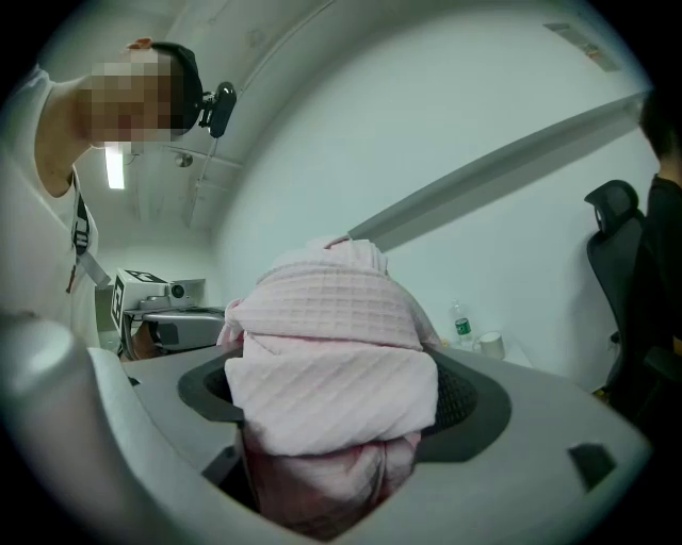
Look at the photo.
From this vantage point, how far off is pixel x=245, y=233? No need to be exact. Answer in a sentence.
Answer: The distance between the lens and pixel x=245, y=233 is 160 cm.
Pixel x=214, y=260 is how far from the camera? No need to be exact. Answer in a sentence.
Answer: The estimated depth of pixel x=214, y=260 from the camera is 246 cm.
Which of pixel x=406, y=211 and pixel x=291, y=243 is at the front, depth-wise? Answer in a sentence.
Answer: Of pixel x=406, y=211 and pixel x=291, y=243, the camera is closer to pixel x=406, y=211.
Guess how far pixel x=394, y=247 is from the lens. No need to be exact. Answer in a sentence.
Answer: Pixel x=394, y=247 has a depth from the camera of 83 cm.
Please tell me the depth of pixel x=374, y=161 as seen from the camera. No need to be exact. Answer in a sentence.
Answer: In this image, the depth of pixel x=374, y=161 is roughly 72 cm.
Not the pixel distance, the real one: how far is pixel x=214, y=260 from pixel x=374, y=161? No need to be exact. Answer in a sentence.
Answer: The estimated distance from pixel x=374, y=161 to pixel x=214, y=260 is 296 cm.
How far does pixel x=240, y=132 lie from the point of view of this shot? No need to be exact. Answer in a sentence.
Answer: The depth at pixel x=240, y=132 is 130 cm.
